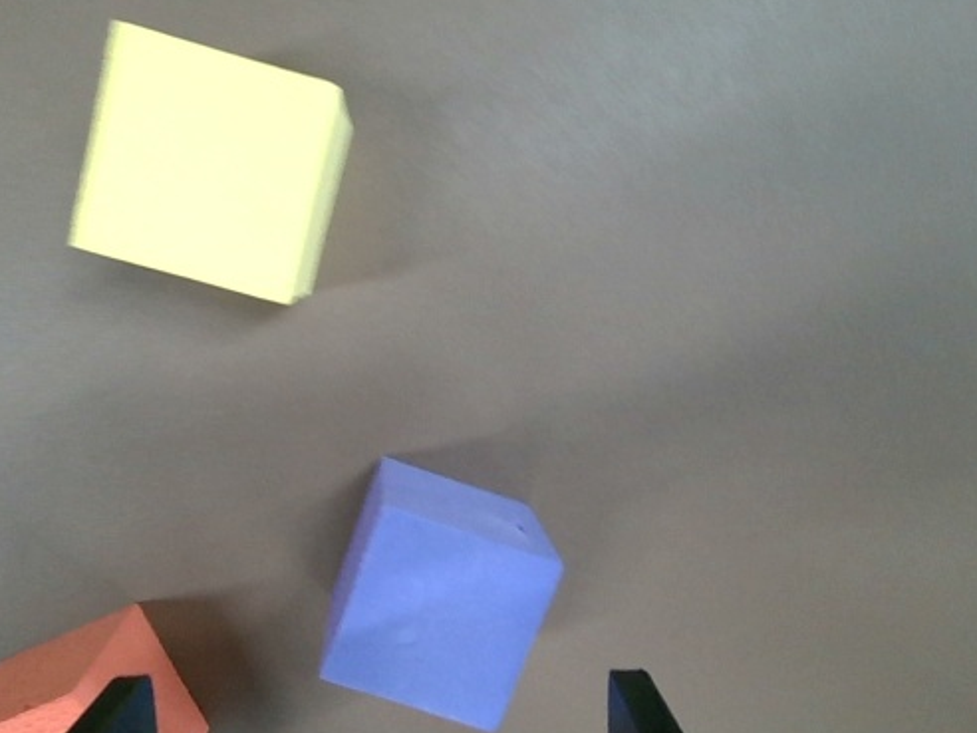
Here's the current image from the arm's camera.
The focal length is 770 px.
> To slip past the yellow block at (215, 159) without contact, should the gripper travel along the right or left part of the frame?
right
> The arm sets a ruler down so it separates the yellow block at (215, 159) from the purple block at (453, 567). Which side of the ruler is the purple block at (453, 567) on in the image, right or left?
right
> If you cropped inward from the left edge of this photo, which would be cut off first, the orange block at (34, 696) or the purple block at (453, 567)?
the orange block
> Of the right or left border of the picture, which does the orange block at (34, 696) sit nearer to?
left
